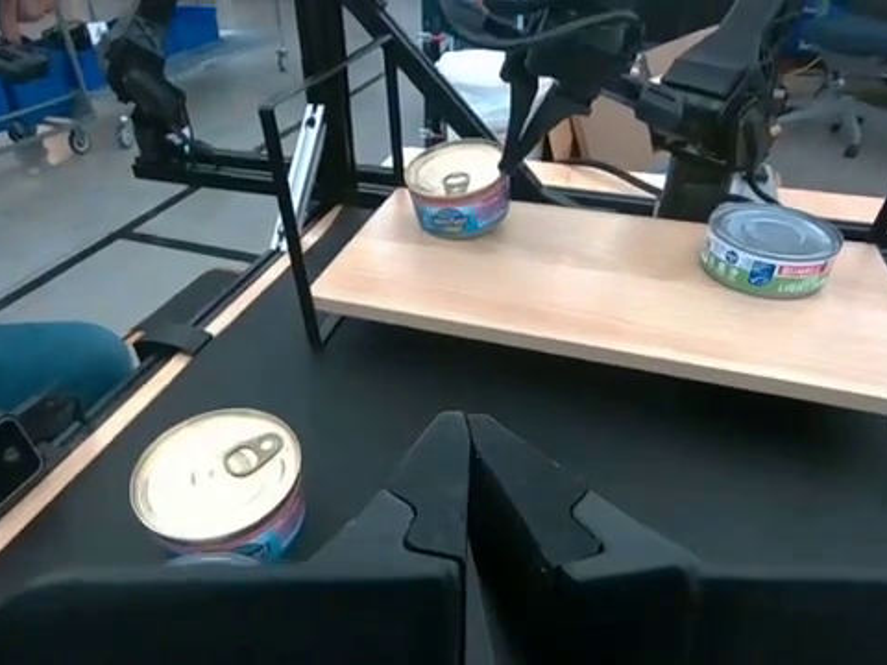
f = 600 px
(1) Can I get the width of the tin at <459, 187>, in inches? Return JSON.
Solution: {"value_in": 3.0}
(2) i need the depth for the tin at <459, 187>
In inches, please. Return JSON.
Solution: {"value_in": 18.6}
